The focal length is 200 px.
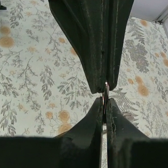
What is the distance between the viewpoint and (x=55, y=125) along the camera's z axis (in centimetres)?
51.1

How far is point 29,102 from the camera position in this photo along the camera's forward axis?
51.6 centimetres

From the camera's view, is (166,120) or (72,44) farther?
(166,120)

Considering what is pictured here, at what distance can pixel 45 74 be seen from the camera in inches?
22.41

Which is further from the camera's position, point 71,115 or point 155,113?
point 155,113

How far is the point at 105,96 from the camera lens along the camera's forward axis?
5.45 inches

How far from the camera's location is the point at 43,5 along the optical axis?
68.8cm

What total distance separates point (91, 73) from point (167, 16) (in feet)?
3.168

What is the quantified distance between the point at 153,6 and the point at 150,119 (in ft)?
1.866

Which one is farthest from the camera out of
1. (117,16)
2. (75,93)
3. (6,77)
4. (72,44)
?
(75,93)

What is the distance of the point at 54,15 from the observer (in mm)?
153

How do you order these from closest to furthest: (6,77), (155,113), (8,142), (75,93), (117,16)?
(8,142) → (117,16) → (6,77) → (75,93) → (155,113)

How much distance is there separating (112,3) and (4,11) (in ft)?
1.927

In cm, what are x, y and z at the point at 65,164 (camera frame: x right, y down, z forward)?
(-0.3, 1.3, 3.3)

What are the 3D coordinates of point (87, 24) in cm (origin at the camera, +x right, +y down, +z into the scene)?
(0.2, -3.4, 11.3)

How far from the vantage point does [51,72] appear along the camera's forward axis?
1.899 feet

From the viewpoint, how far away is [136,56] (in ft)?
2.473

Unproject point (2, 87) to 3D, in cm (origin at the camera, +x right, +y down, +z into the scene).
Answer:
(-19.4, 0.8, 50.7)

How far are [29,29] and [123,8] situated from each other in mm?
553

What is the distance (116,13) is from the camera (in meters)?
0.114

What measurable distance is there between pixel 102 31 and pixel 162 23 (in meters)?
0.980

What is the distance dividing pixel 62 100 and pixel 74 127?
0.462m

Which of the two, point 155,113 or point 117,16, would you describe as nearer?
point 117,16
